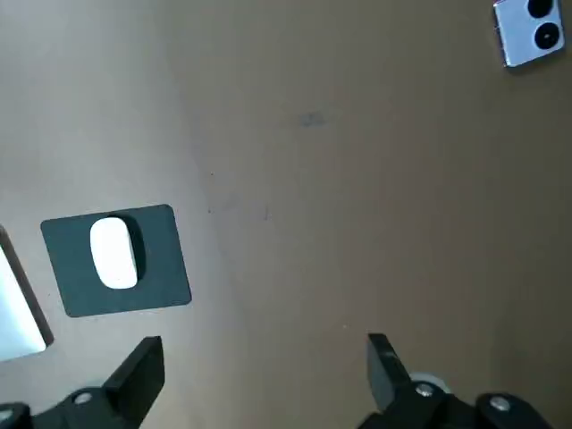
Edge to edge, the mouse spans 6.4 centimetres.
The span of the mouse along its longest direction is 11.0 centimetres.
